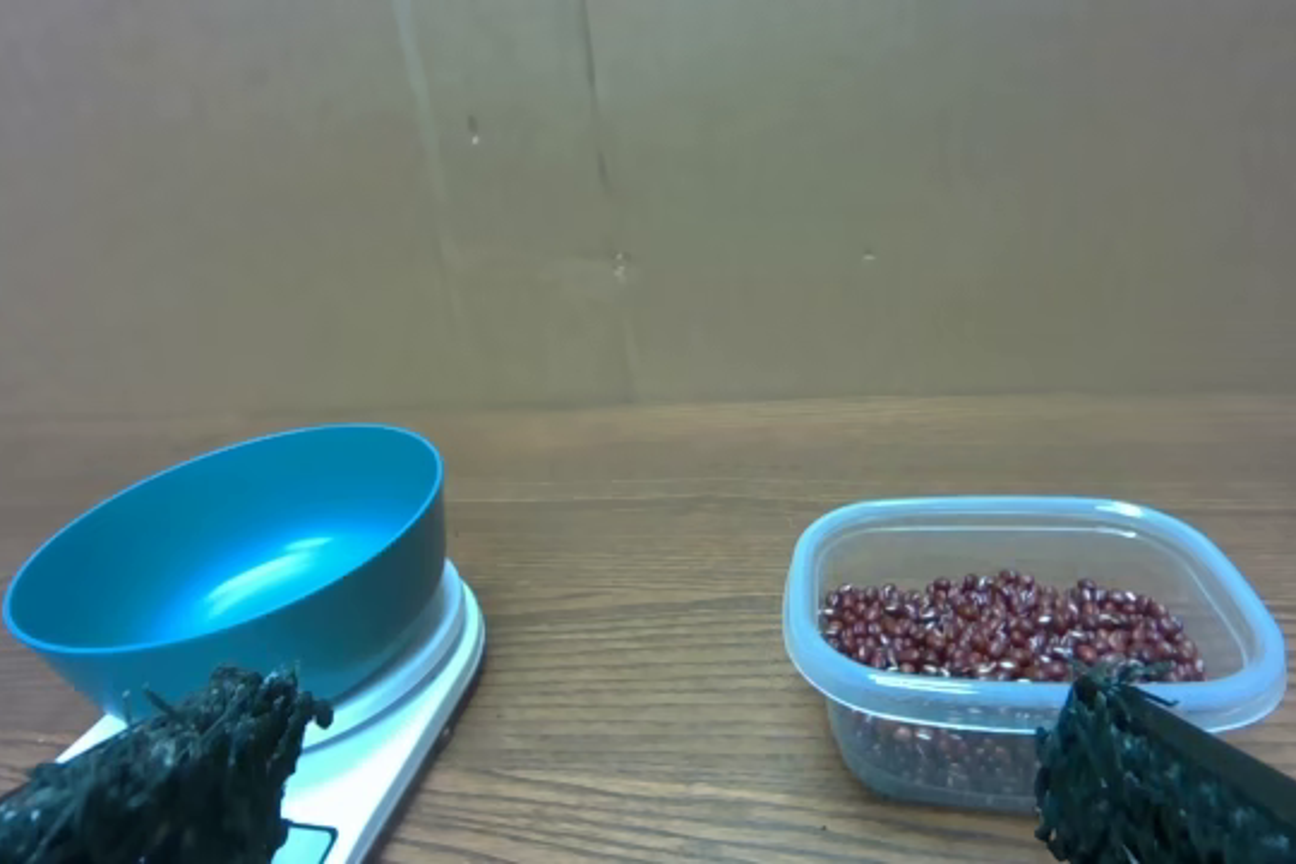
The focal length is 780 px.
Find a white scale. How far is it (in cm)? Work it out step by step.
Position in the image: (392, 723)
Opposite edges: (341, 698), (429, 758)
Size in pixels = √((429 - 341)² + (758 - 698)²) = 107 px
Actual size ≈ 4.3 cm
Depth = focal length · actual size / size in pixels = 780 · 4.3 / 107 = 31.3 cm
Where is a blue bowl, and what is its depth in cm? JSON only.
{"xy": [253, 562], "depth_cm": 39.6}
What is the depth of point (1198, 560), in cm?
29.0
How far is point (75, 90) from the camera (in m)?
0.629
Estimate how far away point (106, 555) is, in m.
0.346
